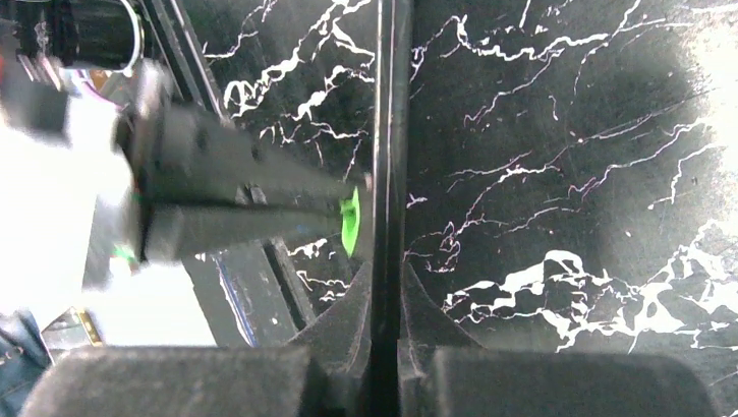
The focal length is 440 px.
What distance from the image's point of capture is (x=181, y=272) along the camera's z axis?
0.462m

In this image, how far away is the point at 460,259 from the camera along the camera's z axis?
0.280 m

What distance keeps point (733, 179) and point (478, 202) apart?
124 millimetres

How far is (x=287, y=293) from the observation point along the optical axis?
38.5cm

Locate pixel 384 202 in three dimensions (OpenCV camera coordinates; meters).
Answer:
(0.003, -0.001, 0.075)

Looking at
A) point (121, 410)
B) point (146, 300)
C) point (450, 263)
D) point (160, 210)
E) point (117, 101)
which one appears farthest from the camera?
point (146, 300)

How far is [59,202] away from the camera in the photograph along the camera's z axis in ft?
0.366

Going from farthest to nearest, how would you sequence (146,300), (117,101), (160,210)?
(146,300) > (117,101) > (160,210)

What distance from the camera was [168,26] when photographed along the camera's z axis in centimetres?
38.4

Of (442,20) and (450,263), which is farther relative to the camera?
(450,263)

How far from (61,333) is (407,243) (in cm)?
62.4

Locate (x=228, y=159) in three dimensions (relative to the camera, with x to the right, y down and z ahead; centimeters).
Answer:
(-5.8, -2.0, 18.6)

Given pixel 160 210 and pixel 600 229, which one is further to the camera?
pixel 600 229

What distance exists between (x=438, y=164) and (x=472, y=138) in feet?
0.091

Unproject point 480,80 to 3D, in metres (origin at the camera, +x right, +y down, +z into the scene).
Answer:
(0.064, -0.072, 0.247)

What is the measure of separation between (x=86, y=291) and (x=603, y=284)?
0.235 m

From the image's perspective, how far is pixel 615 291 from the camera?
0.232 m

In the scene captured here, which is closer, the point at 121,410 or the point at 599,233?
the point at 121,410

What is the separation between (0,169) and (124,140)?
6.4 cm

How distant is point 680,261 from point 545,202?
0.236ft

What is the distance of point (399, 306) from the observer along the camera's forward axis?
99 millimetres

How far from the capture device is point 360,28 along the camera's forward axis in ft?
0.924

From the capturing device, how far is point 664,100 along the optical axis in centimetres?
20.0
